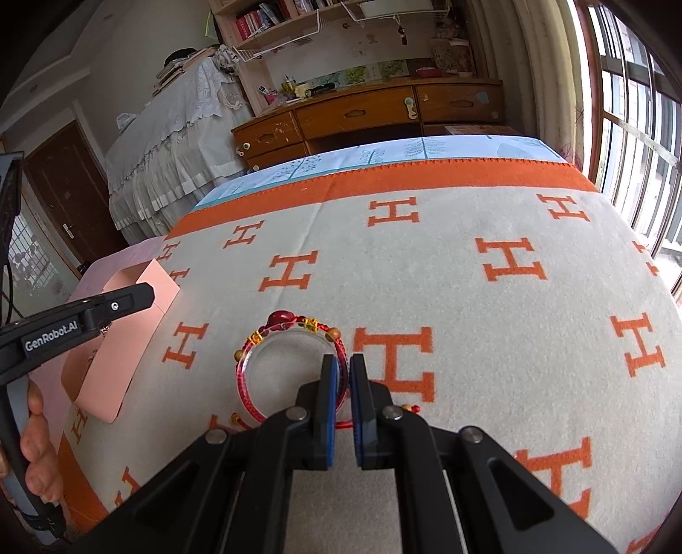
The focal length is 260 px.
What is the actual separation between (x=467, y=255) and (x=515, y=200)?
98 mm

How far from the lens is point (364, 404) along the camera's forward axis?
0.263 feet

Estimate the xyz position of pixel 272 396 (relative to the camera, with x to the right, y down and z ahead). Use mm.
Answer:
(-36, 54, 125)

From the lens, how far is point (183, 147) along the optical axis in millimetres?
1013

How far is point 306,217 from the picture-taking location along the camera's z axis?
267 millimetres

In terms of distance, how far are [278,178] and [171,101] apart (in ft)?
4.517

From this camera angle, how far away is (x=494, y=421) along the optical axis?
0.097 meters

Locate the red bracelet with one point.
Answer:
(256,354)

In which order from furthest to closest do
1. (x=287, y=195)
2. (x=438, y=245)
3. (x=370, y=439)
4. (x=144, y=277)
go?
(x=287, y=195) → (x=144, y=277) → (x=438, y=245) → (x=370, y=439)

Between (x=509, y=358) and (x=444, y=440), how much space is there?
0.075 meters

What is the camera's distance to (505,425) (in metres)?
0.094

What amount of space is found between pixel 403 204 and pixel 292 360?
0.177 metres

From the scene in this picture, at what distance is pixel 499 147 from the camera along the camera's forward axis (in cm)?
28.5

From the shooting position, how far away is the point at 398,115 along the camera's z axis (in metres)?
0.804

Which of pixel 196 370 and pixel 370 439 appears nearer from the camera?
pixel 370 439

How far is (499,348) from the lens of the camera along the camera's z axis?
120mm

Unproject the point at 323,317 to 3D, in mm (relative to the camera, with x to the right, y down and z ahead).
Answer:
(-12, 15, 170)
